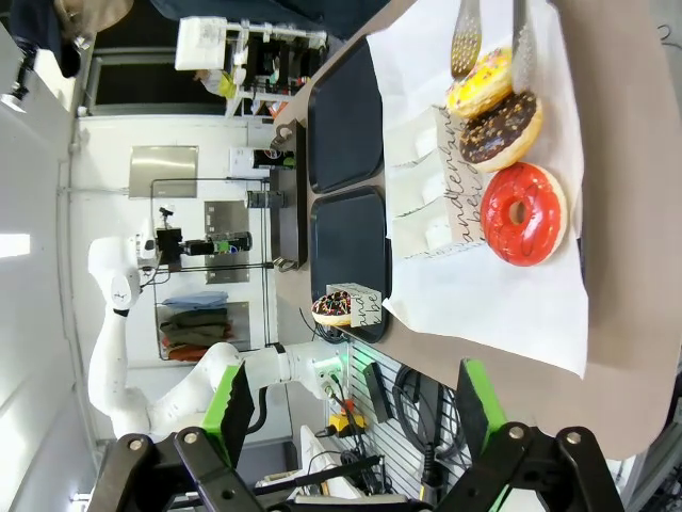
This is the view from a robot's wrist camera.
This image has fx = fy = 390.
Q1. Camera distance of the spot at pixel (81,409)? Roughly is fine. Don't use digits.
A1. three hundred forty-one centimetres

Q2. Tell me which of the spot at pixel (81,448) and the spot at pixel (277,435) sits nearer to the lens.
A2. the spot at pixel (81,448)

Q3. Camera-to-spot at pixel (48,364) range? Roughly is fine. Don't use digits.
A3. two hundred eighty-four centimetres

Q4. Relative to the camera, is the spot at pixel (528,466) nearer than the spot at pixel (191,298)?
A4. yes

Q5. I'd like the distance from the camera to the spot at pixel (107,52). Roughly is fine. Don't use digits.
A5. three hundred thirty centimetres

